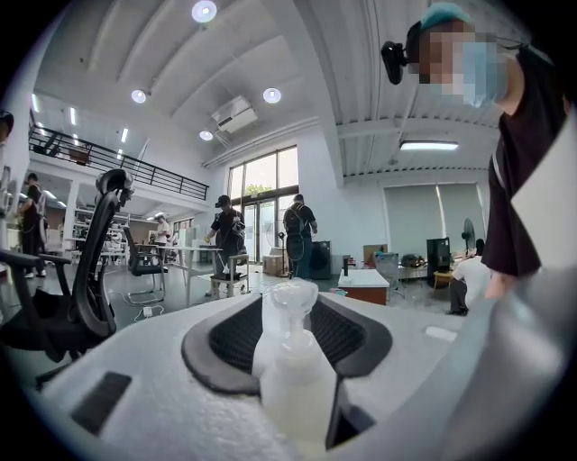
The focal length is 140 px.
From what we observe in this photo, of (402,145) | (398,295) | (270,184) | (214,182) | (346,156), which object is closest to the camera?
(402,145)

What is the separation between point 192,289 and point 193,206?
15.173ft

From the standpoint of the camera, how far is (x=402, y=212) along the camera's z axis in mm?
3016

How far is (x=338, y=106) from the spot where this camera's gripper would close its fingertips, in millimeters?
2284

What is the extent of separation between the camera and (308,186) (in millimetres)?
4056

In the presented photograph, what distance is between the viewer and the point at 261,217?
5021 millimetres

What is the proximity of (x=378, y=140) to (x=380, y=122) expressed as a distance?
543mm

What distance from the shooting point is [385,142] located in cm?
203.1

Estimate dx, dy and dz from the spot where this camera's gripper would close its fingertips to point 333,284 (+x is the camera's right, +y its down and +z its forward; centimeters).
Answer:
(89.1, 109.9, 245.2)

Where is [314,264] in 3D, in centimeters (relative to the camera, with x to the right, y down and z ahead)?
(59.4, 86.4, 307.2)

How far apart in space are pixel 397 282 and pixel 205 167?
27.532 feet

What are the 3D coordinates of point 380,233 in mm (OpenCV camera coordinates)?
(2391, 169, 3176)

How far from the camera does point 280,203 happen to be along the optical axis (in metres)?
4.726

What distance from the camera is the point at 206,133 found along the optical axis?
4.130m

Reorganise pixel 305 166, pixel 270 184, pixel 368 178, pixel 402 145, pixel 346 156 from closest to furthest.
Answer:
pixel 402 145 → pixel 346 156 → pixel 368 178 → pixel 305 166 → pixel 270 184

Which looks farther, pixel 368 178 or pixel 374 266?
pixel 368 178

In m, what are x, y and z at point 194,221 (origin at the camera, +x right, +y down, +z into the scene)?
(-4.854, -0.319, 6.204)

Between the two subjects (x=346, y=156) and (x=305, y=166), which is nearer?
(x=346, y=156)

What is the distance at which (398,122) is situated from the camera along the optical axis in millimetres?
1424

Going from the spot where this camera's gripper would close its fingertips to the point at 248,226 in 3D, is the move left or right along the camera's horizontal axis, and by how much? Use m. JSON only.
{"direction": "left", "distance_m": 1.587}

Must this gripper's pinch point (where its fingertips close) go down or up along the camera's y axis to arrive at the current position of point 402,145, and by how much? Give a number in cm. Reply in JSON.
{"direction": "up", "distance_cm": 137.0}

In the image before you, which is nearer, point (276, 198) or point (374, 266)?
point (374, 266)

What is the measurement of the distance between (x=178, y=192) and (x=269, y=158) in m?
4.063

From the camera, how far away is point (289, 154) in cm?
476.8

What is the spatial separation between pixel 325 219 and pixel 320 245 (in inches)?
39.72

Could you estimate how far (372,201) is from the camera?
3.314 metres

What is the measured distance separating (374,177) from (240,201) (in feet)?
16.177
